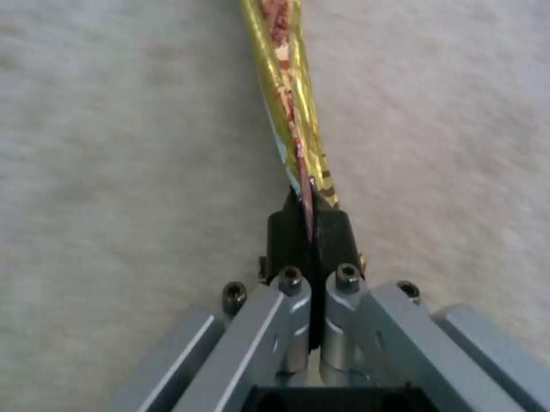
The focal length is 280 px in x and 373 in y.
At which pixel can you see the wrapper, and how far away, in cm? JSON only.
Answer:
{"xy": [290, 98], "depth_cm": 12.2}

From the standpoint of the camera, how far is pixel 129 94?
5.02 inches

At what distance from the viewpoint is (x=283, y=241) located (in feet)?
0.359

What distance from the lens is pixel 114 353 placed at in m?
0.105

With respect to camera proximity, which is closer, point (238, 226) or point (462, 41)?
point (238, 226)

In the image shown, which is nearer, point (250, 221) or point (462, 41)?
point (250, 221)

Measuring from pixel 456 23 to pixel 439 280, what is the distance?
5.65 inches

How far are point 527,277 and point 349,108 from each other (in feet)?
0.422

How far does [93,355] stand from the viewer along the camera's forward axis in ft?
0.342

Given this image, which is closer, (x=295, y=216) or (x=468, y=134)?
(x=295, y=216)

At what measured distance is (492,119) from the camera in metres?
0.186

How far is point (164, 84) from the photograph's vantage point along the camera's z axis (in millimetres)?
133

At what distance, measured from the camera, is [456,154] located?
0.563 ft

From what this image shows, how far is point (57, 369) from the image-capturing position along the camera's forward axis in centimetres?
10.0

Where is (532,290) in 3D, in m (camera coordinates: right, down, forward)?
(0.149, 0.036, 0.163)

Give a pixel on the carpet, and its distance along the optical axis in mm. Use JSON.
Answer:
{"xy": [114, 143], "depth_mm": 123}

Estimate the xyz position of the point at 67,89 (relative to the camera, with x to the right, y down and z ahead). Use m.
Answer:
(-0.093, -0.040, 0.124)

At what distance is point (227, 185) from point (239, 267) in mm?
29

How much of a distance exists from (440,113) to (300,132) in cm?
10.9
